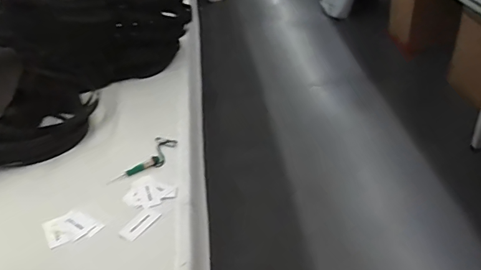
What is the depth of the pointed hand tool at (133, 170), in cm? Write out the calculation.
Edge pixels: (109, 182), (164, 162)
Actual size across the line of sight ~ 13.7 cm
Size in the image = sqrt((164 - 109)**2 + (182 - 162)**2) = 59 px
Focal length ~ 420 px
Depth = focal length * actual size / size in the image = 420 * 13.7 / 59 = 97.5 cm
